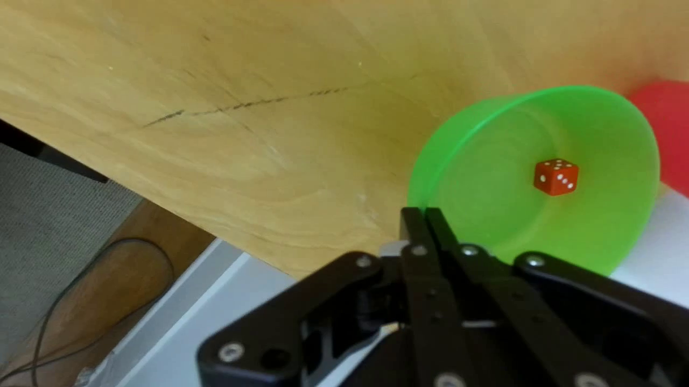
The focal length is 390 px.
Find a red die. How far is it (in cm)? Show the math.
Position in the image: (557, 177)
Endpoints: (554, 195), (558, 158)
Span in pixels = √((558 − 554)² + (195 − 158)²) = 37 px
Physical span ≈ 2.1 cm
Depth = focal length × physical span ÷ span in pixels = 390 × 2.1 ÷ 37 = 22.1 cm
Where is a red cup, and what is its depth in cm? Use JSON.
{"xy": [665, 129], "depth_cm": 24.3}
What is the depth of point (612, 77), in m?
0.26
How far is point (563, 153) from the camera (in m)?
0.23
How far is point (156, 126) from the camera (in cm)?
20.1
